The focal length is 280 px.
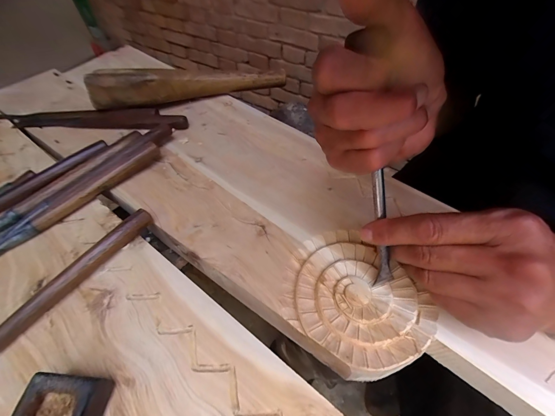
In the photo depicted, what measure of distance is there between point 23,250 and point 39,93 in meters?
0.34

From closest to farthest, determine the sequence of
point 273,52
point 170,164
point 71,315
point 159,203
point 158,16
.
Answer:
point 71,315 → point 159,203 → point 170,164 → point 273,52 → point 158,16

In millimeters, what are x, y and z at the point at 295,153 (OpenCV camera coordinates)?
(23, -67, 348)

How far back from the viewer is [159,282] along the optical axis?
0.25 meters

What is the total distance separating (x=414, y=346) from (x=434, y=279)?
58 mm

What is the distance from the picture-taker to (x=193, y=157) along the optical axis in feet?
1.15

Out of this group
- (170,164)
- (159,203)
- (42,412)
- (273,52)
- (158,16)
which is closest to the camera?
(42,412)

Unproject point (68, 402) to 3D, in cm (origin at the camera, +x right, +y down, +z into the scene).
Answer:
(-13.9, 12.9, 18.6)

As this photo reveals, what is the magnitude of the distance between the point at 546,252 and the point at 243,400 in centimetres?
20.8

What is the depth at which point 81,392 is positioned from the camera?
0.18 m

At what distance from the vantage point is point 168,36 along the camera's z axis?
158.7cm

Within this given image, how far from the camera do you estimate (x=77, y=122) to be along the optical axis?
15.72 inches

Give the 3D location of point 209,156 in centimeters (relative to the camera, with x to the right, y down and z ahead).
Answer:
(-8.5, -6.4, 35.1)

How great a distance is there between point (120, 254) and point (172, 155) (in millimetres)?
142

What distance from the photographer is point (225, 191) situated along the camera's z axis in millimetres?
314

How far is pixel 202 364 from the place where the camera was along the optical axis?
21.0 centimetres

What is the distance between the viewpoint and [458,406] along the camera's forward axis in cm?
34.8

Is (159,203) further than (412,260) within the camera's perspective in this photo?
Yes

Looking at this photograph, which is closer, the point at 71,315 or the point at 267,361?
the point at 267,361

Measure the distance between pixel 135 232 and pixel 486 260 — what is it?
11.18 inches

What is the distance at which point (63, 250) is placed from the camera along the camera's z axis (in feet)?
0.90

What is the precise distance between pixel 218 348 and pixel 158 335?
0.169 feet

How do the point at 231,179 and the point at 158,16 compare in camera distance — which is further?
the point at 158,16
